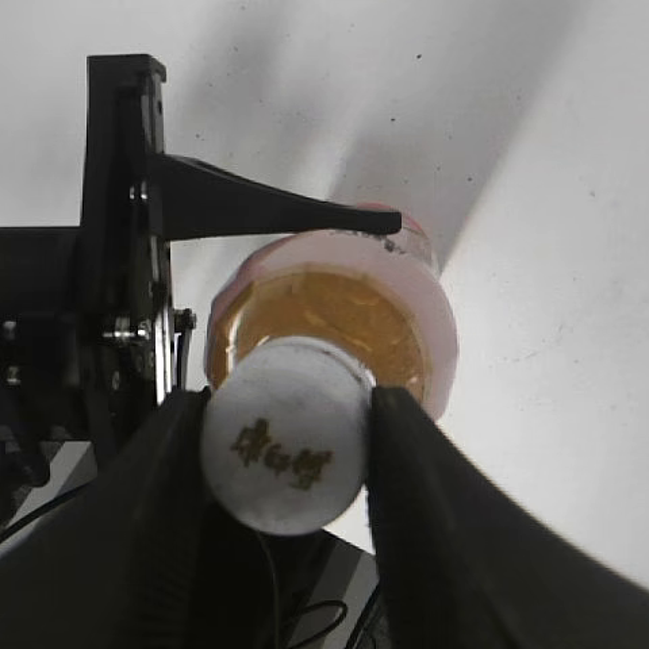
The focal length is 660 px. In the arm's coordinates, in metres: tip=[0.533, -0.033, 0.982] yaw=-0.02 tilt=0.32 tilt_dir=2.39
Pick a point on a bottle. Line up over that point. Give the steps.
Bottle: pixel (333, 314)
Where the gripper would land: (288, 439)
Error right in the image ≈ 0.006 m
Error up in the image ≈ 0.021 m
Image right, in the arm's axes = (cos(yaw), sin(yaw)) = (cos(-0.02), sin(-0.02)) = (1.000, -0.020)
Image up, in the arm's axes = (-sin(yaw), cos(yaw)) = (0.020, 1.000)
Move = error right · image right + error up · image up = 0.006 · (1.000, -0.020) + 0.021 · (0.020, 1.000) = (0.006, 0.021) m
New position = tip + move = (0.533, -0.033) + (0.006, 0.021) = (0.539, -0.012) m
Distance to move = √(0.006² + 0.021²) = 0.022 m
Lined up before the move (within 0.02 m)? 0.022 ≥ 0.02, so no
